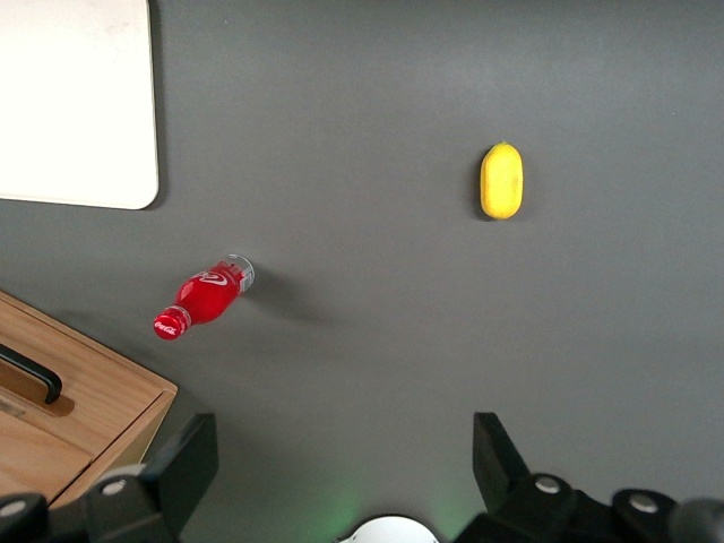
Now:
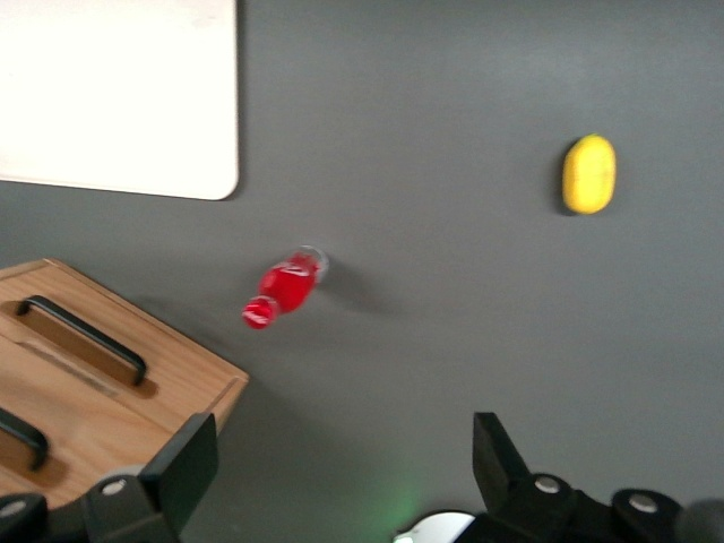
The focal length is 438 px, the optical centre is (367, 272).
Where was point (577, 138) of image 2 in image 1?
[490, 146]
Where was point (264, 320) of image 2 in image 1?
[174, 331]
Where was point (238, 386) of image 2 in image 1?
[166, 399]
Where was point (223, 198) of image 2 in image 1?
[145, 207]
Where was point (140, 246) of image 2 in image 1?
[59, 257]
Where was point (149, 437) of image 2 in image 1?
[59, 456]
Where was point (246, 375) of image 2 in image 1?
[175, 387]
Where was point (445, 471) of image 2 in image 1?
[381, 475]
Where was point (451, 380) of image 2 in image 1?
[383, 385]
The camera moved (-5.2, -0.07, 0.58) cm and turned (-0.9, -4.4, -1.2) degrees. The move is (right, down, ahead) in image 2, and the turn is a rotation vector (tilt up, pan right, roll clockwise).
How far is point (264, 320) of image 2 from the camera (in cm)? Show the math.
Same point in image 1: (174, 331)
Lens distortion: small
Corrected for the turn = (174, 331) rotated by (0.9, 4.4, 1.2) degrees = (212, 319)
Parallax in x = 212 − 264 = -52 px
Pixels from centre = 212 − 367 = -155 px
Depth = (focal length × move right − pixels from centre × move ahead) / parallax = (438 × (-5.2) − (-155) × 0.58) / (-52) = (-2277.6 − (-89.9)) / (-52) = -2187.7 / (-52) = 42.1 cm
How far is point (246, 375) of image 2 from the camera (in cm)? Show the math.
Same point in image 1: (175, 387)
Lens distortion: small
Corrected for the turn = (175, 387) rotated by (0.9, 4.4, 1.2) degrees = (212, 373)
Parallax in x = 212 − 246 = -34 px
Pixels from centre = 212 − 367 = -155 px
Depth = (focal length × move right − pixels from centre × move ahead) / parallax = (438 × (-5.2) − (-155) × 0.58) / (-34) = (-2277.6 − (-89.9)) / (-34) = -2187.7 / (-34) = 64.3 cm
